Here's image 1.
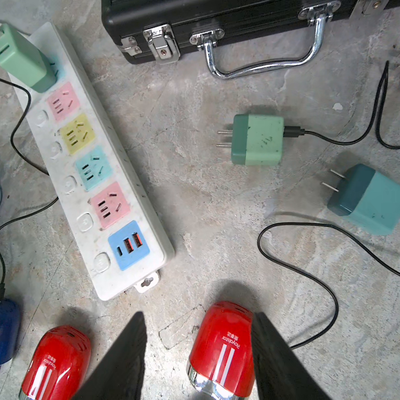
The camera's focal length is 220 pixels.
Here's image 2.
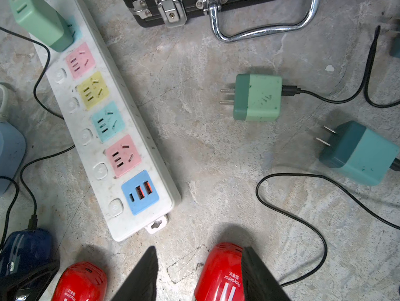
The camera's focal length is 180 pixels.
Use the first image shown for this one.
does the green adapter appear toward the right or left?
right
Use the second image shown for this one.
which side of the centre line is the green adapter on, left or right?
right
